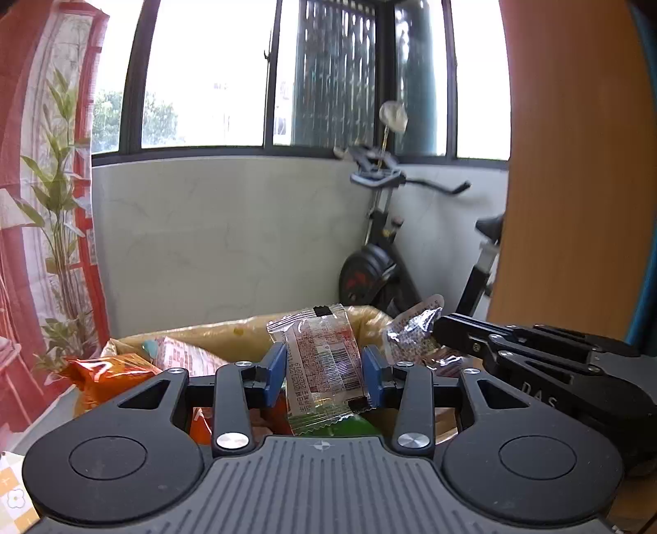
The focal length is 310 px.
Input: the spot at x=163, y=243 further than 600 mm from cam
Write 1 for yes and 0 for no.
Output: 1
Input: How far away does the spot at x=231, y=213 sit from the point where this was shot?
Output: 1302 mm
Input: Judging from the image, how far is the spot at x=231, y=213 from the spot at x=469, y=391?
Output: 1345 mm
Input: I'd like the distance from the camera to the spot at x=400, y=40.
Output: 1451 mm
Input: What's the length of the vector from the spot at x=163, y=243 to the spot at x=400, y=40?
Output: 1801 mm
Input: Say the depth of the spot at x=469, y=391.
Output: 78 mm
